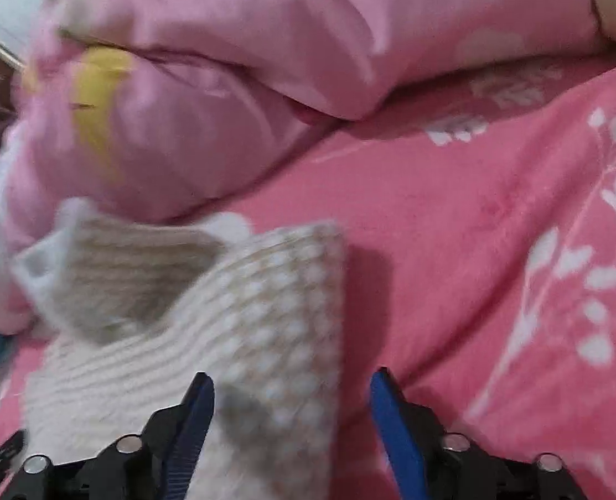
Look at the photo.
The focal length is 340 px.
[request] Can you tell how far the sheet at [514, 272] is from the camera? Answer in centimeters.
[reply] 12 cm
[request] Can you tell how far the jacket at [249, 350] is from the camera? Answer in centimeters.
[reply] 14 cm
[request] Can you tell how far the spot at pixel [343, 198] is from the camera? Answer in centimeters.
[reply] 20 cm
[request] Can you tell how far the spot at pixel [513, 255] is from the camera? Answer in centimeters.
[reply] 13 cm
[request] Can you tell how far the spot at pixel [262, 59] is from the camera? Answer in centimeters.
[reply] 20 cm
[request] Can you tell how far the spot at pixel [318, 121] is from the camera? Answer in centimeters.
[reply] 24 cm
